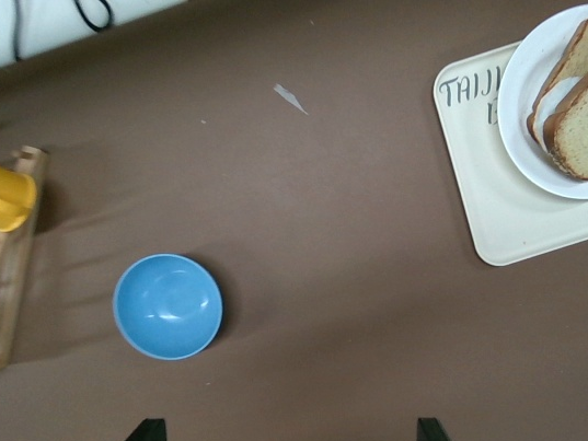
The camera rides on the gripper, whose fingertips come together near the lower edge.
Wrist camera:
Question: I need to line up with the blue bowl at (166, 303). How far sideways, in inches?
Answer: Maybe 7.6 in left.

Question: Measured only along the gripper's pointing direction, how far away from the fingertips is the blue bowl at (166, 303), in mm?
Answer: 396 mm ahead.

